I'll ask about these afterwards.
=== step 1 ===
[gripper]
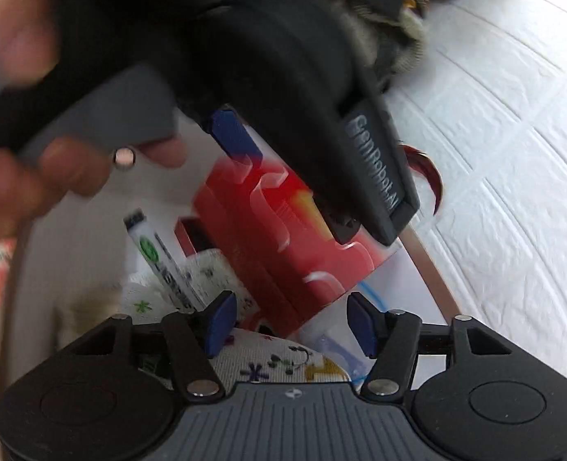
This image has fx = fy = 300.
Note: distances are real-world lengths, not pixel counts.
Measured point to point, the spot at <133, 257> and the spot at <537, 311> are 35.4 cm apart.
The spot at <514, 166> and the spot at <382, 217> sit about 24.5 cm from each other.
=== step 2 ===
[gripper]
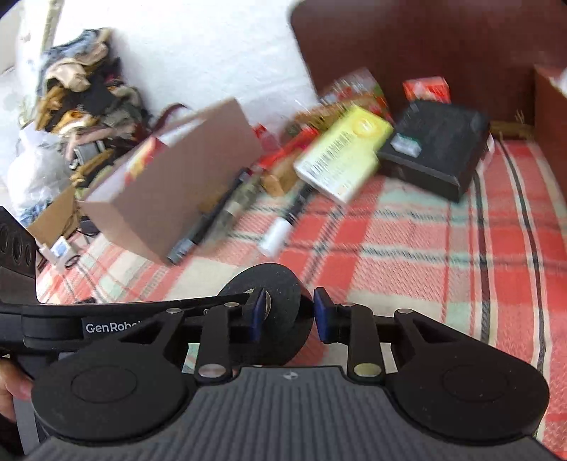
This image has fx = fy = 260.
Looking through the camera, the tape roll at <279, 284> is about 14.7 cm away.
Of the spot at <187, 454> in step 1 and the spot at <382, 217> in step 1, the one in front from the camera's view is the spot at <187, 454> in step 1.
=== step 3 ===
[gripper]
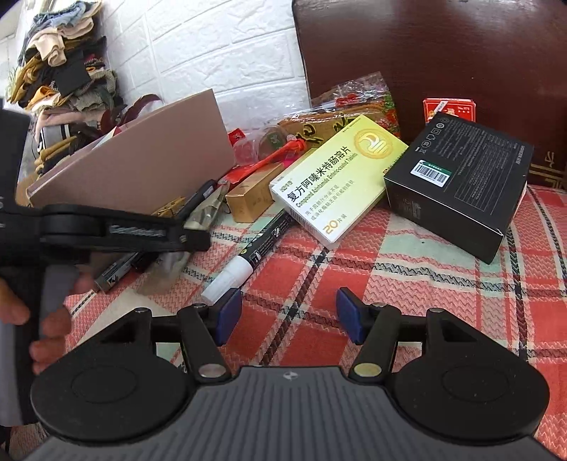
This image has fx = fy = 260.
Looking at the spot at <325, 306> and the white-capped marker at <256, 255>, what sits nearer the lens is the spot at <325, 306>.
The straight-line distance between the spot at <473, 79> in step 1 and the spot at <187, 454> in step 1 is 38.1 cm.
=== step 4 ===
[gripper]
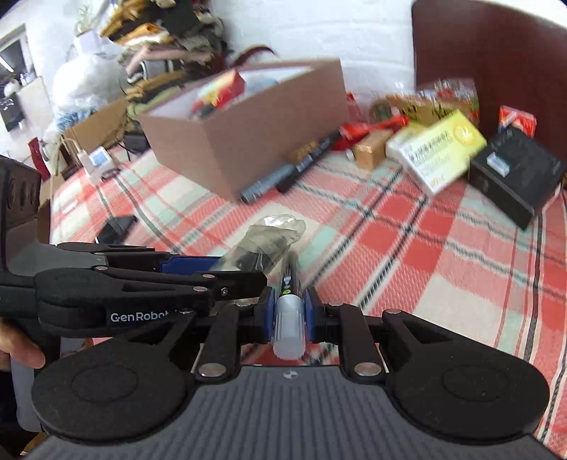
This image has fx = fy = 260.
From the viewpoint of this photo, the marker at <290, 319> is 12.0 cm away.
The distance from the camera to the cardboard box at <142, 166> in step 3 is 24.1 cm.
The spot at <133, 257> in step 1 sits 22.9 cm from the camera.
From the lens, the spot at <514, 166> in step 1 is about 22.8 cm away.
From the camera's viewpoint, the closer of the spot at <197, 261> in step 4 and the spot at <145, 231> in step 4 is the spot at <197, 261> in step 4.
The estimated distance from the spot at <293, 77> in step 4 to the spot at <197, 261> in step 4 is 26.1 cm.
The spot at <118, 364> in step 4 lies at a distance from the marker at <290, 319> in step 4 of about 8.3 cm.
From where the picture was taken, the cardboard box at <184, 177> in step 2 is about 32.9 cm away.
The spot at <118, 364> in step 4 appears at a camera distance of 5.0 cm.
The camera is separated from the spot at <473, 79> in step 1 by 26.5 cm.
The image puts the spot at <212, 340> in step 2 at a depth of 7.0 cm.
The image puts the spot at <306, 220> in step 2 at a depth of 29.4 cm.
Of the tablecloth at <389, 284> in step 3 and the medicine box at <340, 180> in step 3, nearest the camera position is the tablecloth.
